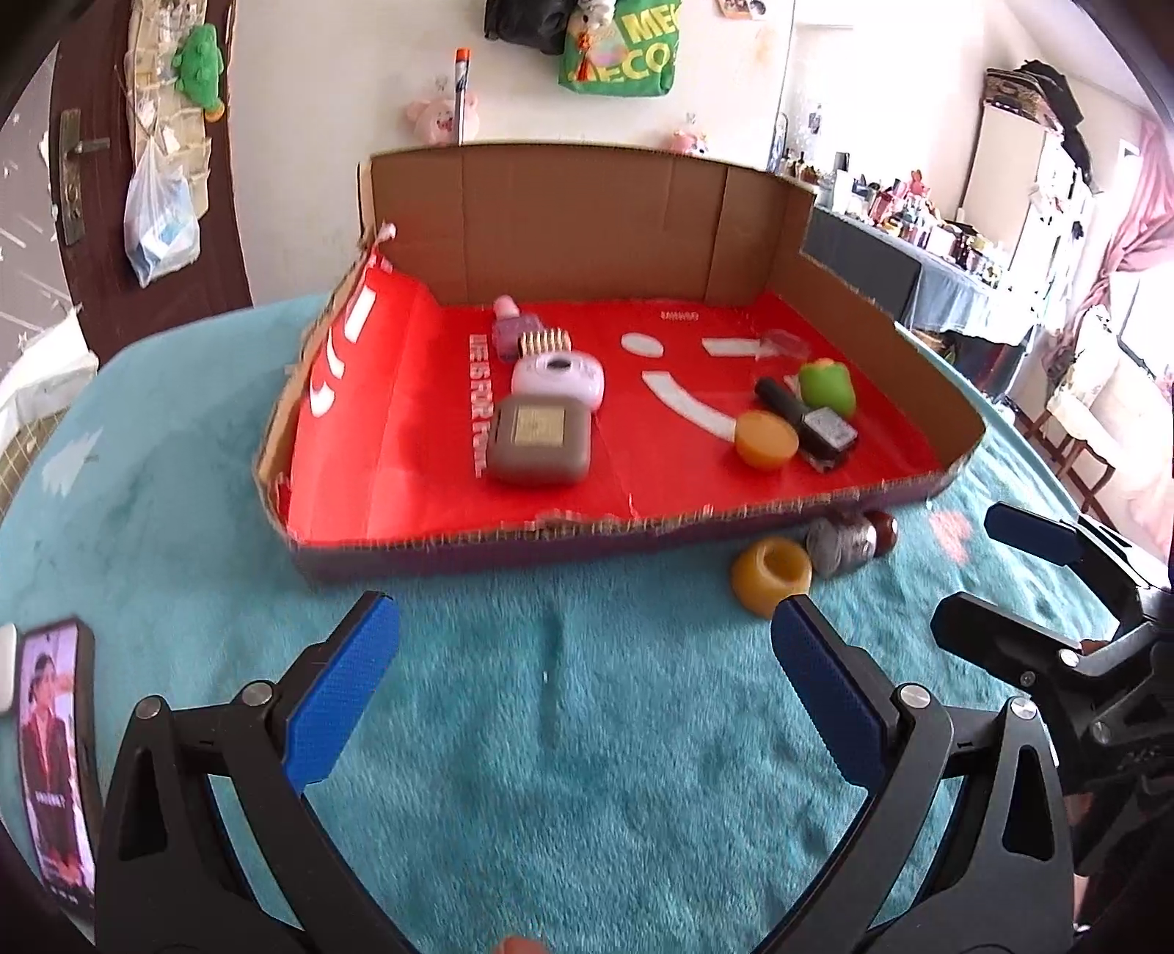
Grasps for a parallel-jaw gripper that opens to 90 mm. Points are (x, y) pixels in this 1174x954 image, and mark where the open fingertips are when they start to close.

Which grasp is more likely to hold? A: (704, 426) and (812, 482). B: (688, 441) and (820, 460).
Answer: A

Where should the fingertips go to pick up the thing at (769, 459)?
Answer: [[713, 432], [803, 476]]

